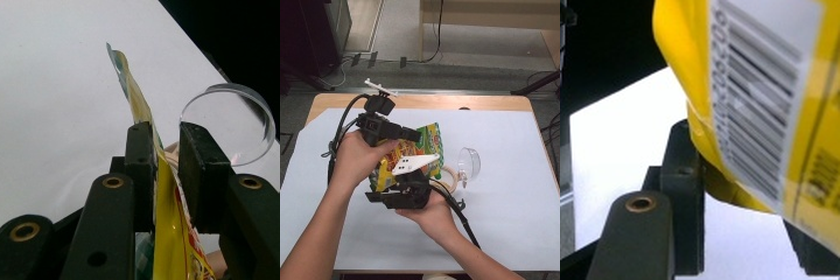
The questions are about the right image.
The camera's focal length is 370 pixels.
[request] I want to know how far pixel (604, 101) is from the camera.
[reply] Estimated at 387 mm.
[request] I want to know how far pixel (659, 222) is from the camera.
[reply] Estimated at 73 mm.
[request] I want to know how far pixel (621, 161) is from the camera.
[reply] Estimated at 318 mm.
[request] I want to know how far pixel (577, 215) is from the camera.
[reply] Estimated at 296 mm.
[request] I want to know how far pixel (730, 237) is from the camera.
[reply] Estimated at 236 mm.
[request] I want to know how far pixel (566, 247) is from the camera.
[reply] Estimated at 1103 mm.
